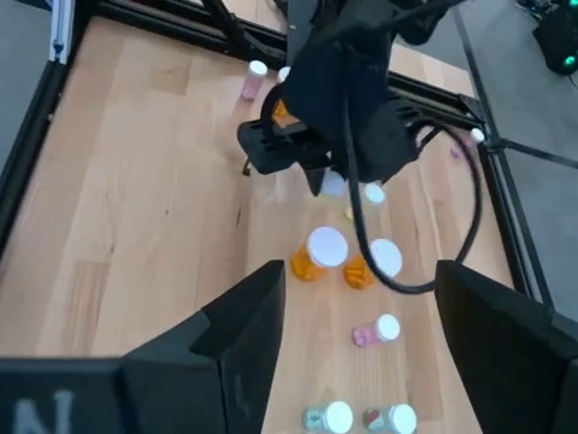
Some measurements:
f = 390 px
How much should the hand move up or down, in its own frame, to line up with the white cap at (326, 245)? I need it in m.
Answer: down: 0.119 meters
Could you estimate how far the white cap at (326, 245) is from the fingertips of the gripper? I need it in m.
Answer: 0.305 meters
